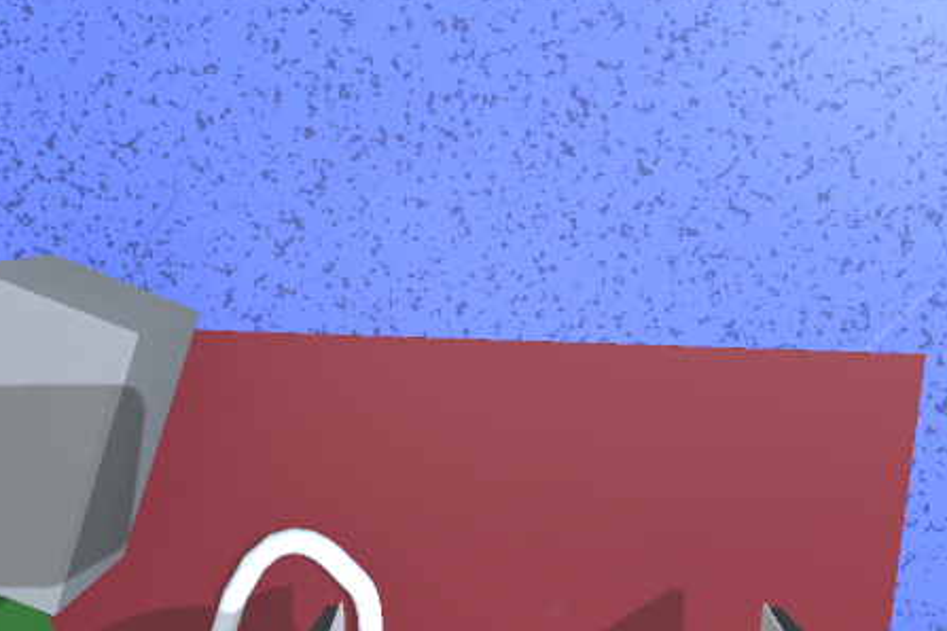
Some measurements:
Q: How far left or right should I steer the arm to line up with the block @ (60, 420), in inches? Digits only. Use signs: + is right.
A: -3.7
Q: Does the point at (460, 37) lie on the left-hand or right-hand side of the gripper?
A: left
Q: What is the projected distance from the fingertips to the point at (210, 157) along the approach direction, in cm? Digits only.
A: 2.8
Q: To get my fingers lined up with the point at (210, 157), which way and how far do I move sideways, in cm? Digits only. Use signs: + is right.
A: -7.1
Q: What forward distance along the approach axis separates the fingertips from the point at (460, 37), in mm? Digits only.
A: 24
